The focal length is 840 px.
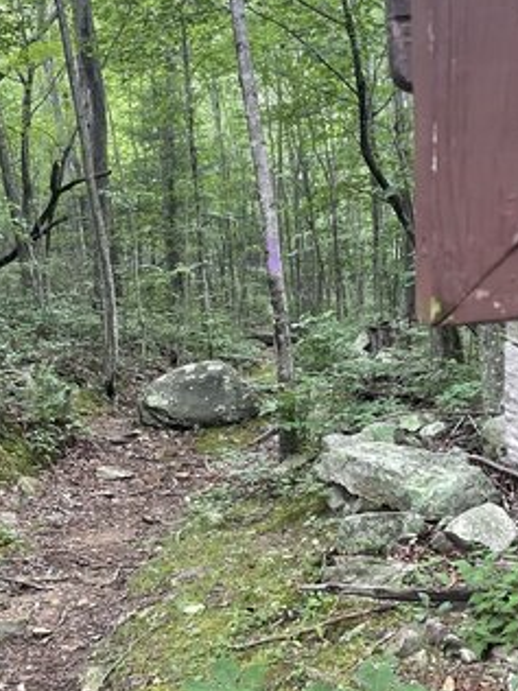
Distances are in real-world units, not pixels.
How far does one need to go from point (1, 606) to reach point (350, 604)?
2408mm

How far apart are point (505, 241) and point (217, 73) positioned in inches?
624

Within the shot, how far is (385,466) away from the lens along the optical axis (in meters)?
5.58

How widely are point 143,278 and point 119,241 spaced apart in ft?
2.83

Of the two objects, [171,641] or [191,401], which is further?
[191,401]

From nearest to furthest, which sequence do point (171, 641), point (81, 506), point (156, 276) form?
point (171, 641), point (81, 506), point (156, 276)

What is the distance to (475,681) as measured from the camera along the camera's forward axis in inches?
134

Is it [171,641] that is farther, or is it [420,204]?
[171,641]

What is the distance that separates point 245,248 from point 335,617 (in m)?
18.0

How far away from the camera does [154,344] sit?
15225 mm

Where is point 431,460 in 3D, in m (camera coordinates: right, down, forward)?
(1.15, 0.78, 5.67)

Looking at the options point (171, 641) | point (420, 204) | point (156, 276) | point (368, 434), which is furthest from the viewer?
point (156, 276)

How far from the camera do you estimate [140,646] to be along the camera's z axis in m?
4.47

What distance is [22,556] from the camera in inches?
249

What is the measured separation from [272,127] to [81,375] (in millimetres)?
13165

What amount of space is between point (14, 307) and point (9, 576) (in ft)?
25.7

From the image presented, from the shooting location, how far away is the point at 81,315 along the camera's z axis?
43.9 feet

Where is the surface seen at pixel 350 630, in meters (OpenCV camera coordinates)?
(0.45, 1.40, 4.04)

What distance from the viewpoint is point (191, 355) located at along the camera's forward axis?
15.1m

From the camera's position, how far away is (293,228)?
2352cm

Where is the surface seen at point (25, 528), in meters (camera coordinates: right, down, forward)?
(-2.02, 1.58, 7.03)

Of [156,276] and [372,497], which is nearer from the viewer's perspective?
[372,497]

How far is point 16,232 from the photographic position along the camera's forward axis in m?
13.5
